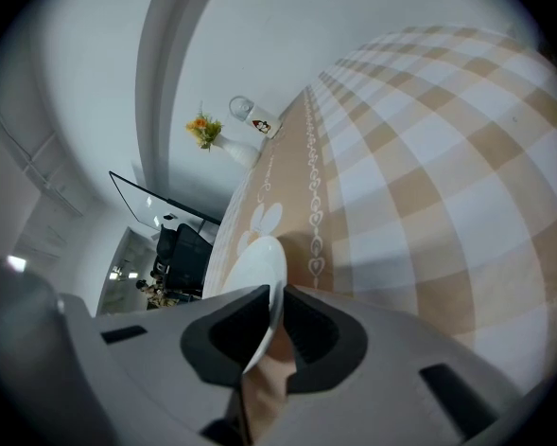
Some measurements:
1. farther from camera: the point at (147, 219) or the point at (181, 151)?
point at (147, 219)
2. How far is the point at (390, 279) from where the picture was taken, in millimetres? Just the number.
66
3. How far from the camera would you say the point at (398, 167) is, in millimetres? Just the number.
81
